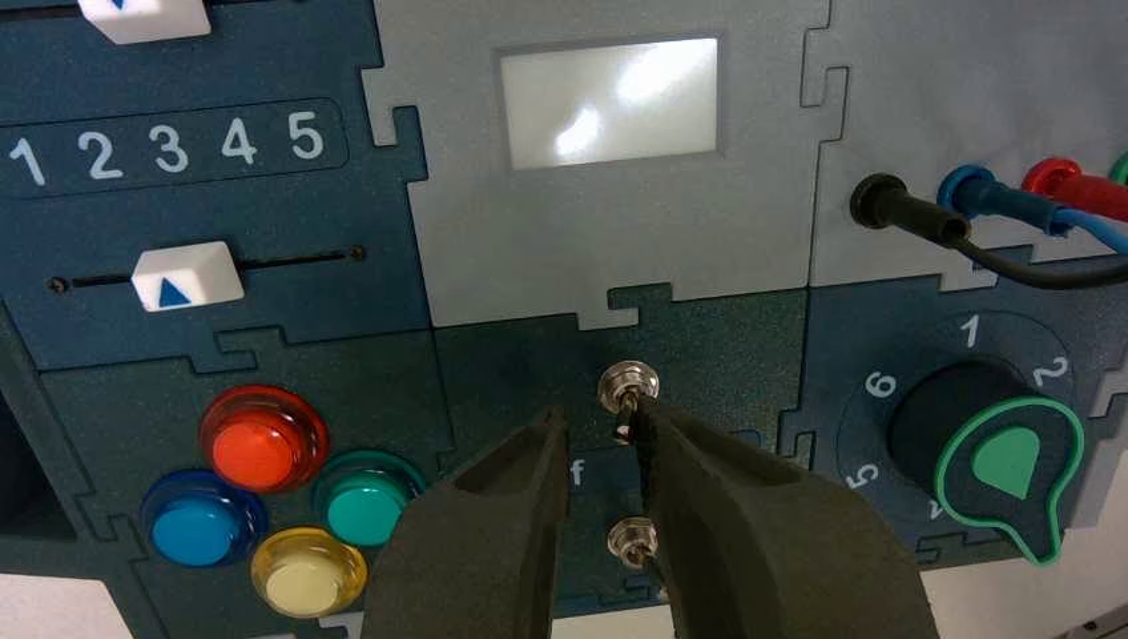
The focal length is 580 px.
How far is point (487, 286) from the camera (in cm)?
14.7
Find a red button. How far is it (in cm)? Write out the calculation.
Position in the image: (264, 435)
Opposite edges: (200, 438), (327, 438)
Span in the image = 327 − 200 = 127 px
True span ≈ 3.2 cm
Distance from the camera = focal length × true span ÷ span in the image = 580 × 3.2 ÷ 127 = 14.6 cm
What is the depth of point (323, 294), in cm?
14.4
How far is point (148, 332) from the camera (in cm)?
14.4
